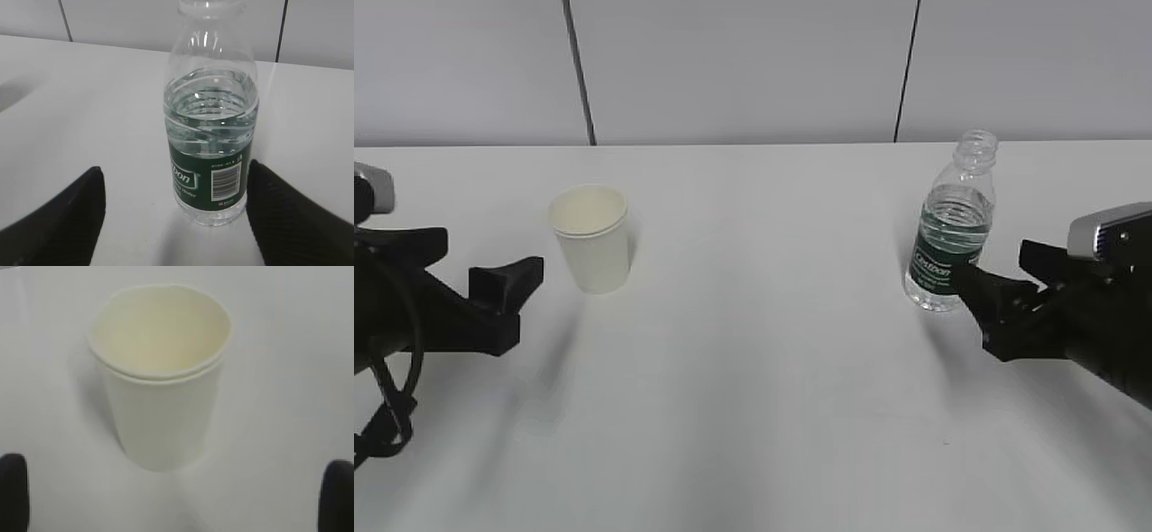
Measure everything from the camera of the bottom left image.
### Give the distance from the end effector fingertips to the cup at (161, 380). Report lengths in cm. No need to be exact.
Around 9 cm

